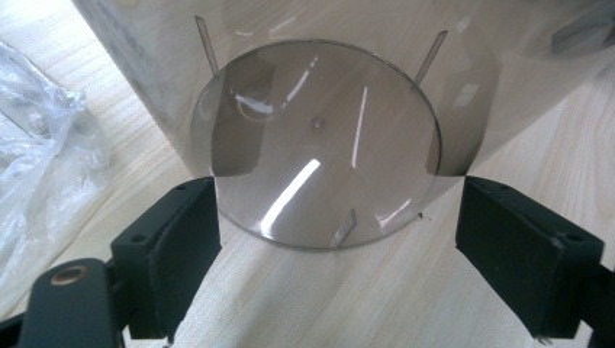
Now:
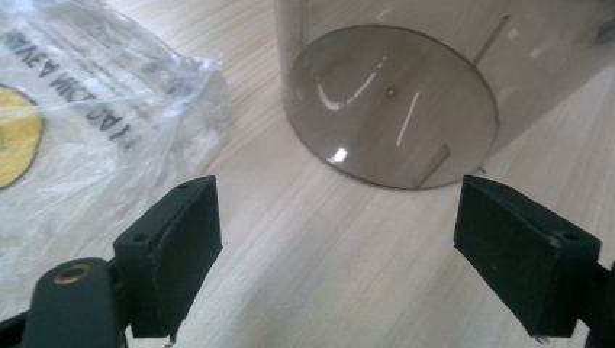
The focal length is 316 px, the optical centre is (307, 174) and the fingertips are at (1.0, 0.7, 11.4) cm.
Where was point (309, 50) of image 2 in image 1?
[221, 74]
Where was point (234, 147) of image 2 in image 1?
[118, 200]
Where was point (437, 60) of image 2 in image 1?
[373, 78]
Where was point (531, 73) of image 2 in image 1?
[479, 92]
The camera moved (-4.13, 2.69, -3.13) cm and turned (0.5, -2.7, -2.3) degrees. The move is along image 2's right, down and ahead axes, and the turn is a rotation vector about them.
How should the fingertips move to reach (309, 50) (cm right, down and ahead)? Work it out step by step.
Same point in image 1: (221, 74)
Lens distortion: small
Without the rotation = (221, 74) rotated by (-0.5, 2.7, 2.3) degrees = (241, 75)
Shift in x = 241 − 309 = -68 px
Pixels from centre = 241 − 307 = -66 px
Depth = (focal length × move right − pixels from centre × move ahead) / shift = (316 × (-4.13) − (-66) × (-3.13)) / (-68) = (-1305.08 − 206.58) / (-68) = -1511.66 / (-68) = 22.2 cm
Right of the camera = (x − centre x) × depth / focal length = (309 − 307) × 22.2 / 316 = 0.1 cm
Down from the camera = (y − centre y) × depth / focal length = (50 − 174) × 22.2 / 316 = -8.7 cm
From the fingertips = (right, down, depth) − fingertips = (0.1, -8.7, 22.2) − (1.0, 0.7, 11.4) = (-0.9, -9.4, 10.8) cm
If I closed now, would that point be between the fingertips? no
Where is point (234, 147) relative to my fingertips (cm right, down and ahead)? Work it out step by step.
Same point in image 1: (118, 200)
Lens distortion: small
Without the rotation = (118, 200) rotated by (-0.5, 2.7, 2.3) degrees = (137, 195)
Shift in x = 137 − 234 = -97 px
Pixels from centre = 137 − 307 = -170 px
Depth = (focal length × move right − pixels from centre × move ahead) / shift = (316 × (-4.13) − (-170) × (-3.13)) / (-97) = (-1305.08 − 532.1) / (-97) = -1837.18 / (-97) = 18.9 cm
Right of the camera = (x − centre x) × depth / focal length = (234 − 307) × 18.9 / 316 = -4.4 cm
Down from the camera = (y − centre y) × depth / focal length = (147 − 174) × 18.9 / 316 = -1.6 cm
From the fingertips = (right, down, depth) − fingertips = (-4.4, -1.6, 18.9) − (1.0, 0.7, 11.4) = (-5.4, -2.3, 7.5) cm
If I closed now, would that point be between the fingertips? no
